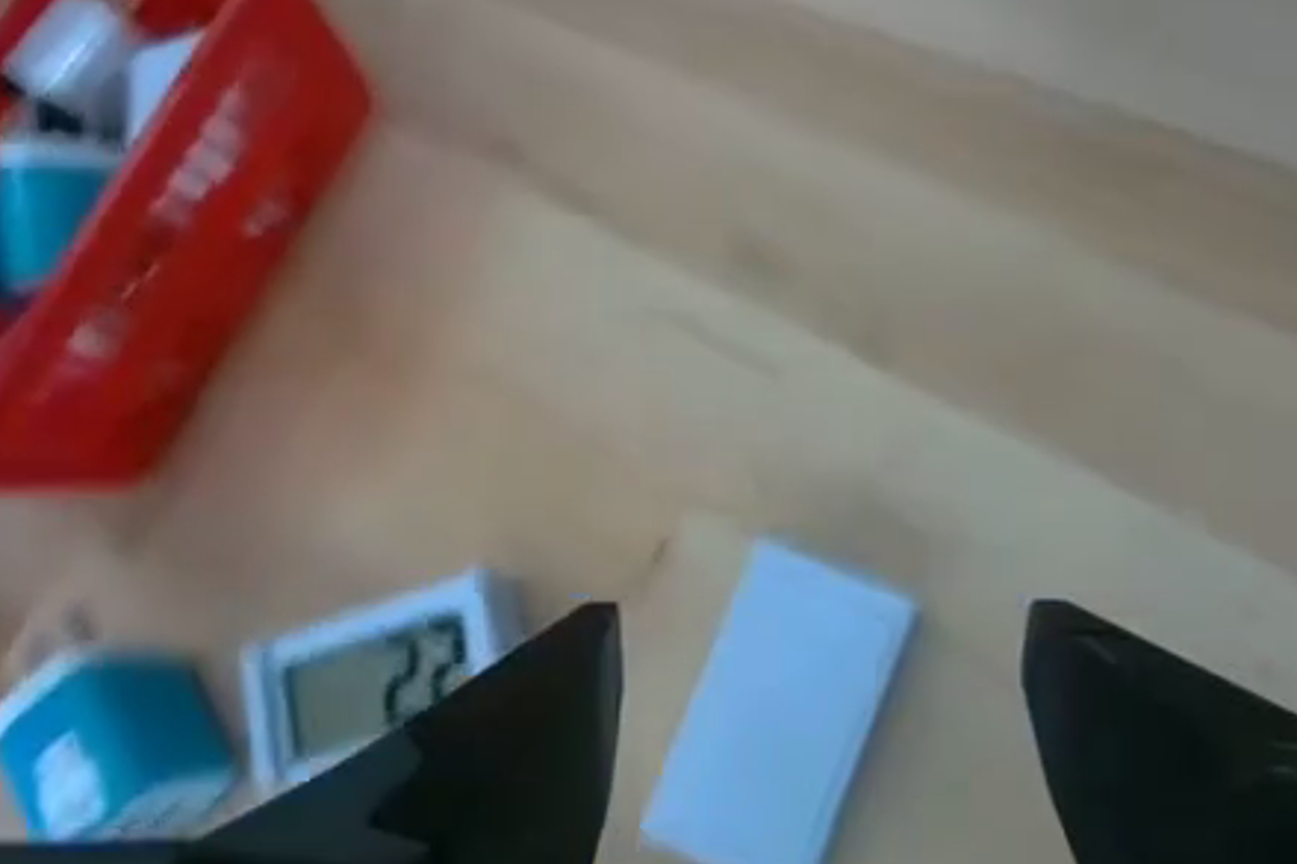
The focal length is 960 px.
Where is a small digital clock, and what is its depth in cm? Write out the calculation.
Position in the image: (384, 676)
Opposite edges: (249, 724), (520, 623)
Size in the image = √((520 - 249)² + (724 - 623)²) = 289 px
Real size ≈ 6.4 cm
Depth = focal length · real size / size in the image = 960 · 6.4 / 289 = 21.3 cm
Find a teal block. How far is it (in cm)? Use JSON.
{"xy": [104, 747], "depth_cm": 19.9}
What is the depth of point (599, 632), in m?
0.095
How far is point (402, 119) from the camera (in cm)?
25.4
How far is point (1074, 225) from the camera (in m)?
0.205
